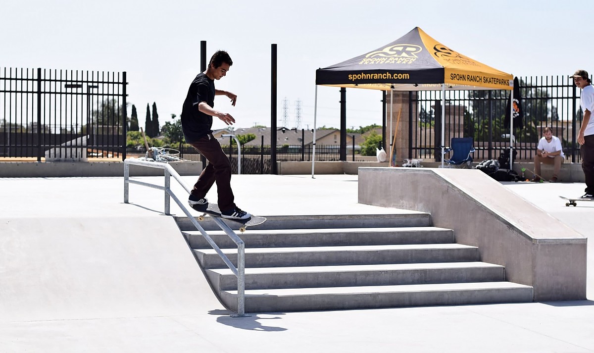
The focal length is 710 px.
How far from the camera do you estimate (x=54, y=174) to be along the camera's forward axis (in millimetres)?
17188

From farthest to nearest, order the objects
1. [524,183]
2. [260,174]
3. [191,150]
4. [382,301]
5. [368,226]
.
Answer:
[191,150] > [260,174] > [524,183] > [368,226] > [382,301]

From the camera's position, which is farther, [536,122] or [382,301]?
[536,122]

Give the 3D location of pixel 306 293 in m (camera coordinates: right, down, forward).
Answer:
(0.08, 1.02, 6.20)

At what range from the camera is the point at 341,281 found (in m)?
6.57

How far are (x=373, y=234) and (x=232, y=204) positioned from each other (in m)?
1.79

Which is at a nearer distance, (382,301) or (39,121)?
(382,301)

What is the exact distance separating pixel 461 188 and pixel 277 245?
2.05 metres

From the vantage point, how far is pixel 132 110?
76125mm

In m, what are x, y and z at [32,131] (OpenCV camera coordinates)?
(-6.16, -1.05, 16.62)

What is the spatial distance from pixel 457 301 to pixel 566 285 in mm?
1140

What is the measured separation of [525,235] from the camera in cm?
672

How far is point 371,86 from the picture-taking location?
18.0 m

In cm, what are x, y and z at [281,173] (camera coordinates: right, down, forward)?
(-41, -9, 1944)

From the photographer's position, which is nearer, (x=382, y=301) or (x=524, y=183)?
(x=382, y=301)

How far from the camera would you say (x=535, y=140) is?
18.9m

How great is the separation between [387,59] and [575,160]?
585cm

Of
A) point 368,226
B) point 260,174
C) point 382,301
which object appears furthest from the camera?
point 260,174

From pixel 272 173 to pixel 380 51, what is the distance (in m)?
4.59

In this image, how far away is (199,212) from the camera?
7.61 meters

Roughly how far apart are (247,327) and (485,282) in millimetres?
2645

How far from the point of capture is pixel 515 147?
18.6 meters

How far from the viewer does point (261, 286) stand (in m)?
6.36
